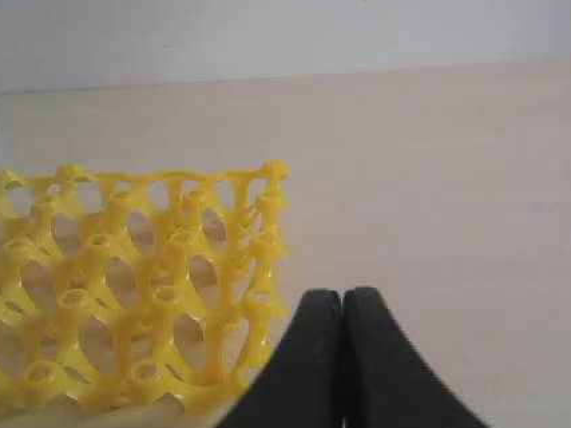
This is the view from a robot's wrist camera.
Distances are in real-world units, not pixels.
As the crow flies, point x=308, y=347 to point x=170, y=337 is 27.6 cm.
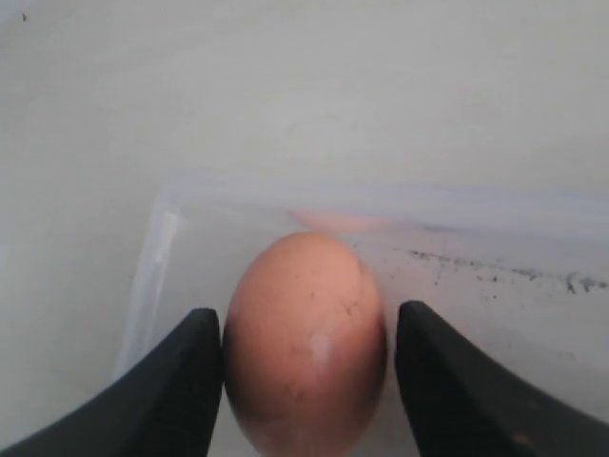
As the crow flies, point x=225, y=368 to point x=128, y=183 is 17.5 cm.
